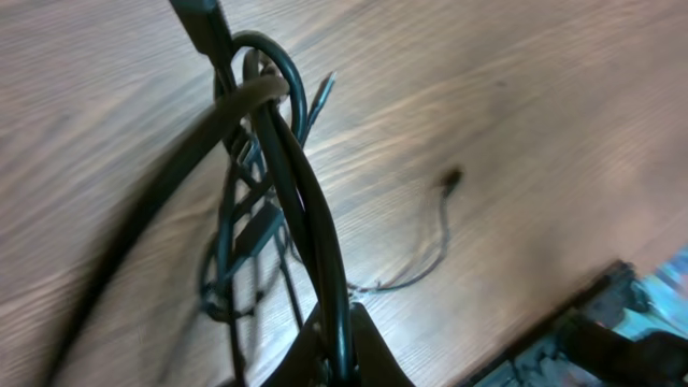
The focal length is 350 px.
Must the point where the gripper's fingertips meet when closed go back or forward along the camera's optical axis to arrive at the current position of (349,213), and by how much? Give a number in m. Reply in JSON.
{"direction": "forward", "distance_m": 0.297}

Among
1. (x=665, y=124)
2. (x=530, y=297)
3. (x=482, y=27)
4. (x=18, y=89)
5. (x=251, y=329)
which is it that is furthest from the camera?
(x=665, y=124)

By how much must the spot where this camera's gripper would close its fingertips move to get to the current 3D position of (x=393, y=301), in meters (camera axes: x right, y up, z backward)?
(0.060, -0.096, -0.328)

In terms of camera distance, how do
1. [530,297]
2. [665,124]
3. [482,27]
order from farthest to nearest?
[665,124]
[530,297]
[482,27]

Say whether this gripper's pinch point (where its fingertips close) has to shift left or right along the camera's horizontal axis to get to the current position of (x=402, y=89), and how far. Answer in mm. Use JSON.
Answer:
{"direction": "right", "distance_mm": 66}

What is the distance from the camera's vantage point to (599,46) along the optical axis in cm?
48.2

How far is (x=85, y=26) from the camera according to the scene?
0.980ft

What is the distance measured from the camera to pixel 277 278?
37.5cm

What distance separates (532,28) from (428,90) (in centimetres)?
17.4

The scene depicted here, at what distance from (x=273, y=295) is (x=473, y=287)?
0.26 metres

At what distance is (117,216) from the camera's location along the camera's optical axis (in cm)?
32.1

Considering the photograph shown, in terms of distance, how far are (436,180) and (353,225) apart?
11.8 cm

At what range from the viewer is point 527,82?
0.45 meters

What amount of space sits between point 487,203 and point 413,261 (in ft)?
0.41

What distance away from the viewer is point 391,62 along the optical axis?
0.39 metres

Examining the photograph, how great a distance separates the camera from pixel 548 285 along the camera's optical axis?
19.66 inches

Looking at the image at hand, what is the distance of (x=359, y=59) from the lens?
0.38 meters

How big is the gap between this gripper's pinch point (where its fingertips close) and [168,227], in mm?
294

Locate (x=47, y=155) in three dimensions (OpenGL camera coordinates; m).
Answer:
(-0.258, 0.034, -0.300)

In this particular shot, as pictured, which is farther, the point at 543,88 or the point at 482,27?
the point at 543,88

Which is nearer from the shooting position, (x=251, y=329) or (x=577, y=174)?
(x=251, y=329)

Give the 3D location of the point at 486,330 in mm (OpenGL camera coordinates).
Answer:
(192, -186, -472)

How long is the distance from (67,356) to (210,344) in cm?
12.4

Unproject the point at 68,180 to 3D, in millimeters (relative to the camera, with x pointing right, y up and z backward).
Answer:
(-245, 12, -306)

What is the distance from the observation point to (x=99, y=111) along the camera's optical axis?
0.31 metres

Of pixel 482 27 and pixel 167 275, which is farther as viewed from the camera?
pixel 482 27

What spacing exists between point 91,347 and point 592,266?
647mm
